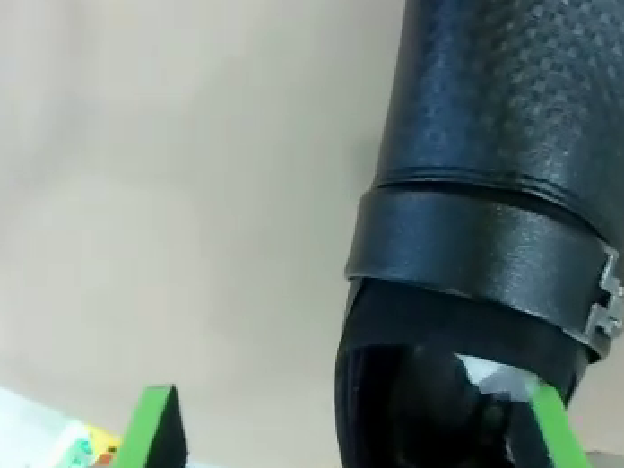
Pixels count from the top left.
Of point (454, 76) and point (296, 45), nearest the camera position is point (454, 76).
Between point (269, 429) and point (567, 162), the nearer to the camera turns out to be point (567, 162).
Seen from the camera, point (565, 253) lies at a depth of 13.8 cm.
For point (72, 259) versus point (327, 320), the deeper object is point (72, 259).
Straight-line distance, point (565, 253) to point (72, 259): 26.8 cm.
